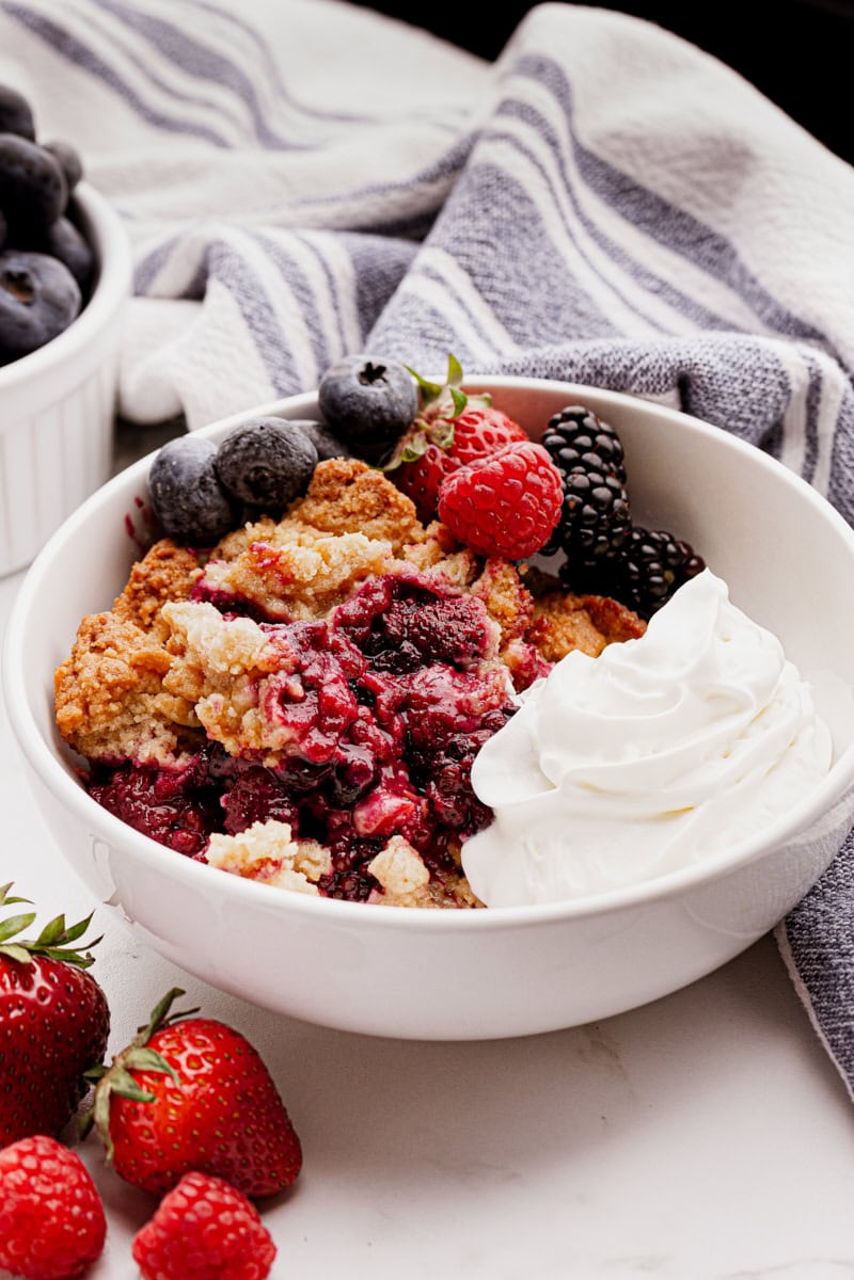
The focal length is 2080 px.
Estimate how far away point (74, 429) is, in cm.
43.5
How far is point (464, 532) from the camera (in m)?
0.37
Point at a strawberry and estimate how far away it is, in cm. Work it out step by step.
Location: (194, 1108)
Edges: (113, 1060), (300, 1167)
Apparent size = sqrt((300 - 113)**2 + (1167 - 1060)**2) = 215 px
Physical size ~ 3.2 cm
Depth = focal length * physical size / apparent size = 2080 * 3.2 / 215 = 31.0 cm
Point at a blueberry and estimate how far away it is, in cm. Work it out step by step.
Location: (367, 402)
Edges: (350, 356), (386, 450)
Apparent size = sqrt((386 - 350)**2 + (450 - 356)**2) = 101 px
Physical size ~ 1.9 cm
Depth = focal length * physical size / apparent size = 2080 * 1.9 / 101 = 39.1 cm
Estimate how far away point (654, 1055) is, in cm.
33.8
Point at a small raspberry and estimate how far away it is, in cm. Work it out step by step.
Location: (503, 501)
Edges: (448, 527), (559, 474)
Apparent size = sqrt((559 - 448)**2 + (527 - 474)**2) = 123 px
Physical size ~ 2.2 cm
Depth = focal length * physical size / apparent size = 2080 * 2.2 / 123 = 37.2 cm
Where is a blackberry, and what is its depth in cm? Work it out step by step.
Location: (588, 489)
Edges: (579, 404), (595, 569)
Apparent size = sqrt((595 - 579)**2 + (569 - 404)**2) = 166 px
Physical size ~ 3.0 cm
Depth = focal length * physical size / apparent size = 2080 * 3.0 / 166 = 37.6 cm
